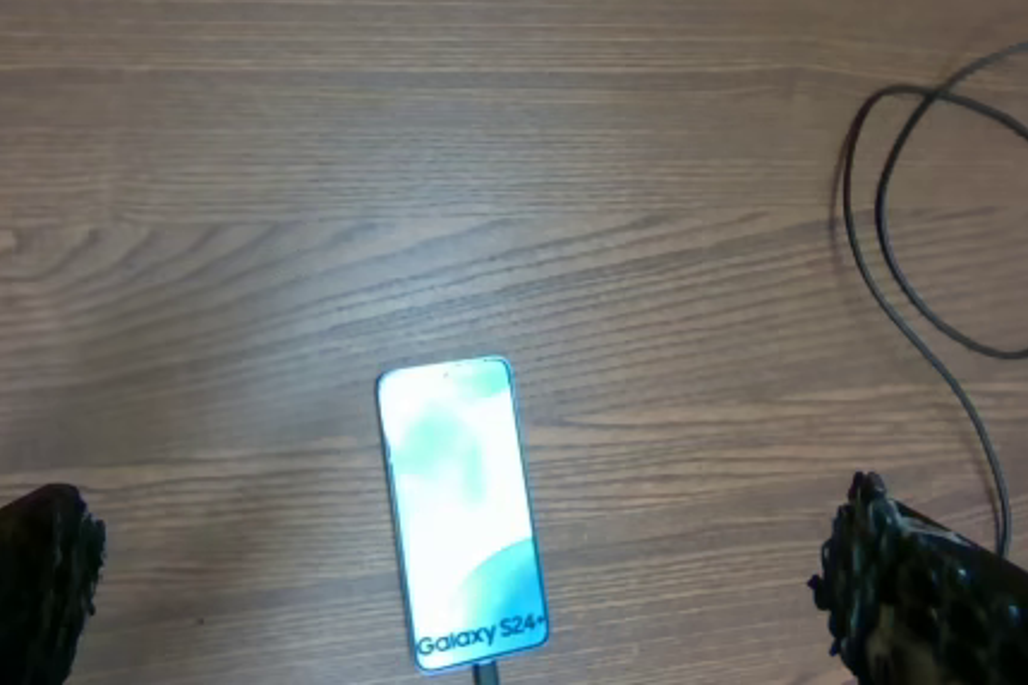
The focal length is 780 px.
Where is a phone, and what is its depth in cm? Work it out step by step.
Pixel: (475, 592)
Opposite edges: (397, 523), (528, 504)
Size in pixels = √((528 − 397)² + (523 − 504)²) = 132 px
Physical size ≈ 7.2 cm
Distance from the camera = focal length × physical size / size in pixels = 780 × 7.2 / 132 = 42.5 cm
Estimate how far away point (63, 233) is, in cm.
40.4
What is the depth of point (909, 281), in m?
0.53
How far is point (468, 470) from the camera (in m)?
0.42
